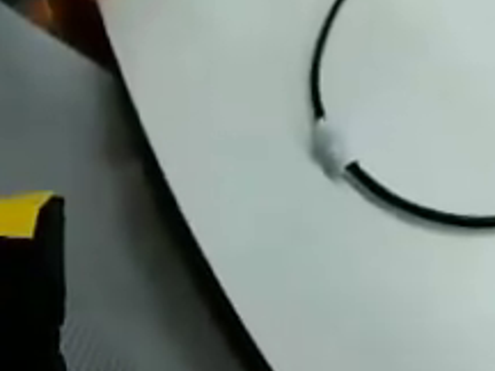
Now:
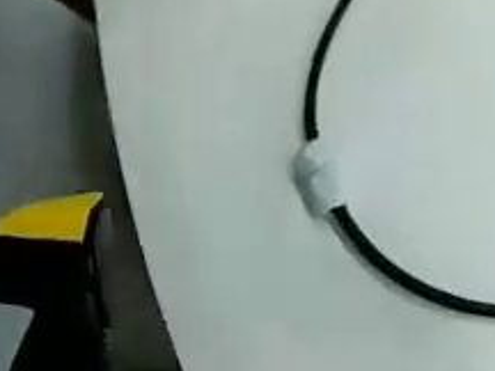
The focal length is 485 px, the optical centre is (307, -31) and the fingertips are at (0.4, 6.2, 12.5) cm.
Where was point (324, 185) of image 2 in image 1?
[338, 150]
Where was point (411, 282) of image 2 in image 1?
[422, 211]
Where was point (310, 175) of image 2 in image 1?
[326, 146]
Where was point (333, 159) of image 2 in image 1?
[341, 129]
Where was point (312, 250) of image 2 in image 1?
[336, 202]
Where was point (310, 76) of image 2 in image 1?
[312, 75]
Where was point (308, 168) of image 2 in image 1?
[323, 141]
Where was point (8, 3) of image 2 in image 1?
[38, 56]
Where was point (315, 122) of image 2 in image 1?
[321, 106]
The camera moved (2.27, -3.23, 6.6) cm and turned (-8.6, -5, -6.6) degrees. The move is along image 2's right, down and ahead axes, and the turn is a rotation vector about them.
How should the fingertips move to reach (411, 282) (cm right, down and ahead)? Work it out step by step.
In image 1: (422, 211)
Lens distortion: too large to triangulate
Depth by eye ≈ 16.5 cm
Right of the camera ≈ 4.2 cm
Down from the camera ≈ 12.8 cm
From the fingertips = (right, down, depth) − fingertips = (4.2, 12.8, 16.5) − (0.4, 6.2, 12.5) = (3.8, 6.6, 4.0) cm
Would the fingertips close on that exact spot? no
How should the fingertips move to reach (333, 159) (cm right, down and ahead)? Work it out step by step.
In image 1: (341, 129)
Lens distortion: large, but it mostly cancels out here
Corrected for the turn = (341, 129) rotated by (8.6, 5, 6.6) degrees = (368, 58)
Shift in y = 58 − 159 = -101 px
Pixels from centre = 58 − (-31) = 89 px
Depth = (focal length × move down − pixels from centre × move ahead) / shift = (485 × (-3.23) − 89 × 6.6) / (-101) = (-1566.55 − 587.4) / (-101) = -2153.95 / (-101) = 21.3 cm
Right of the camera ≈ 1.2 cm
Down from the camera ≈ 8.9 cm
From the fingertips = (right, down, depth) − fingertips = (1.2, 8.9, 21.3) − (0.4, 6.2, 12.5) = (0.8, 2.7, 8.8) cm
Would the fingertips close on that exact spot? no
